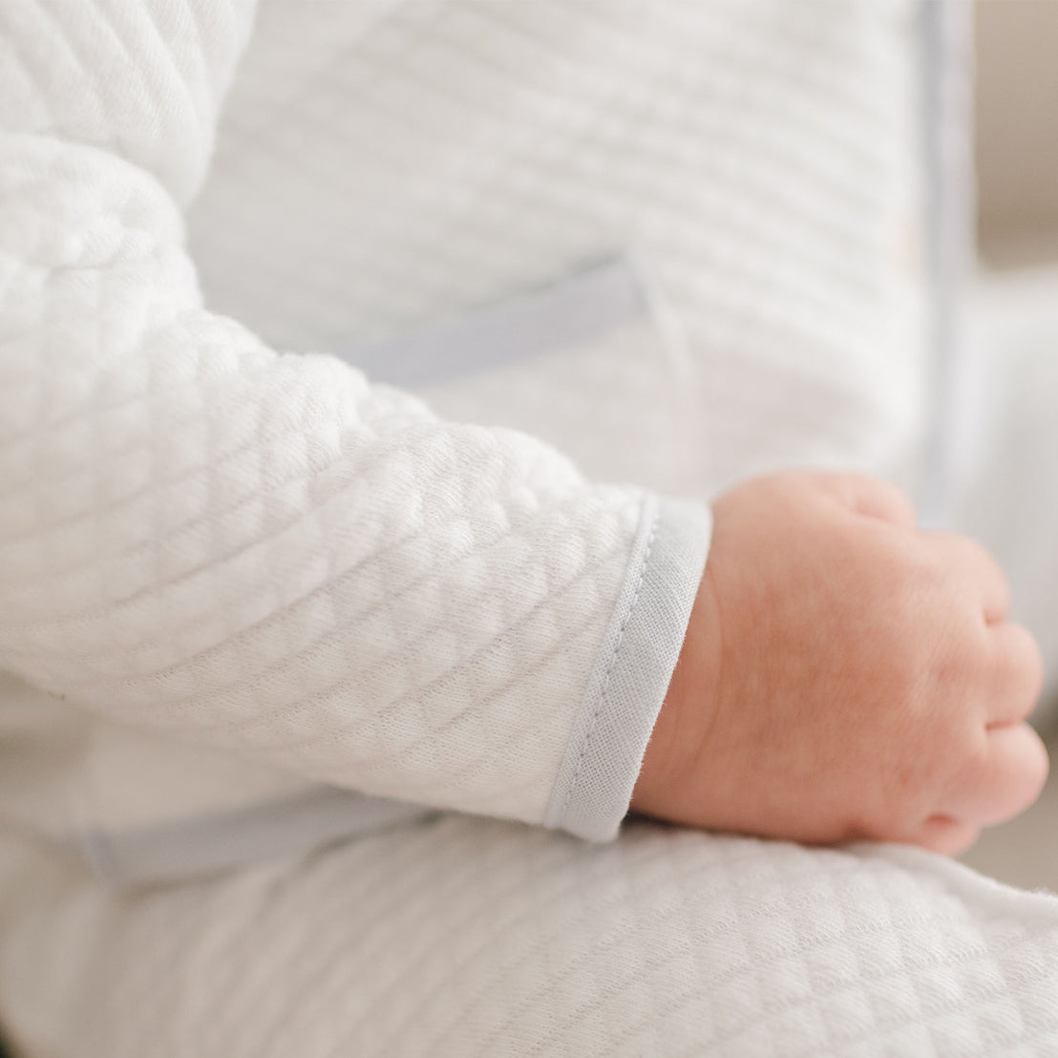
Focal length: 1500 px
Question: Give me the depth of the sleeve cuff. (in centimetres) Number only.
Answer: 22.6

Question: Please estimate the real-world length of the sleeve cuff, taking its longest visible dimension. (in centimetres) Number only.
Answer: 5.3

